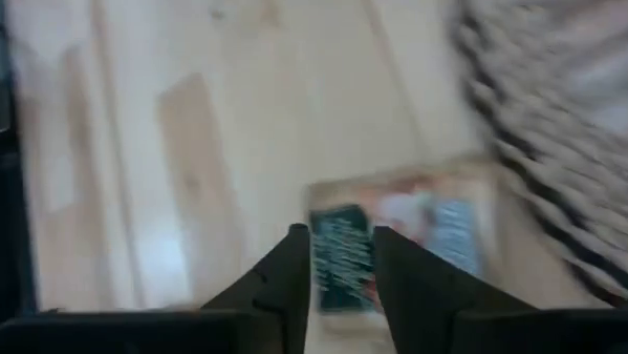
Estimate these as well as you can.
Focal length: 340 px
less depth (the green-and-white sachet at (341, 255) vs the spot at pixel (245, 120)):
The green-and-white sachet at (341, 255).
